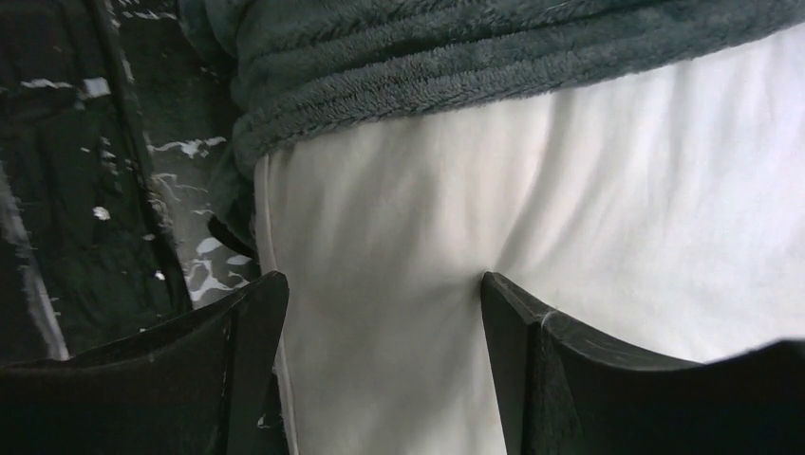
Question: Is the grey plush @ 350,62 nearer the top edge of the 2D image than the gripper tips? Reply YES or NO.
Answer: YES.

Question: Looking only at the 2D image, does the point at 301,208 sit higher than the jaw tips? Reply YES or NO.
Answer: YES.

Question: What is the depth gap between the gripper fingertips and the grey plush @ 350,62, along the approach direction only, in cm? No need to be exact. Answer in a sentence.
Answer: The axial distance from the jaws to the grey plush @ 350,62 is 5 cm.

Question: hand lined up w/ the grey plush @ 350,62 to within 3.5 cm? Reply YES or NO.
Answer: NO.

